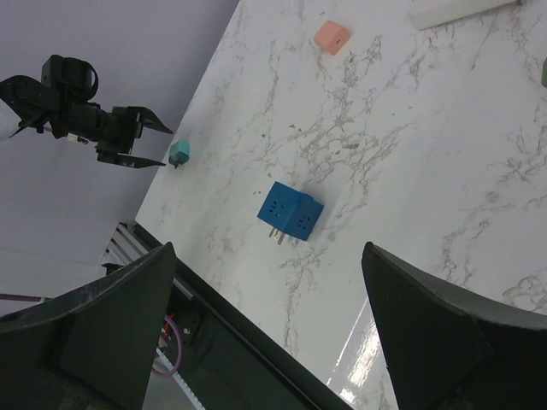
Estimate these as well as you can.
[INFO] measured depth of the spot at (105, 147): 60.9 cm
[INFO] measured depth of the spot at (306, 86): 57.8 cm
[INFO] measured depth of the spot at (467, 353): 7.1 cm
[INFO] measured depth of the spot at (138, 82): 76.1 cm
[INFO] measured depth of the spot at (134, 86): 75.7 cm
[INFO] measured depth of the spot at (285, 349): 45.5 cm
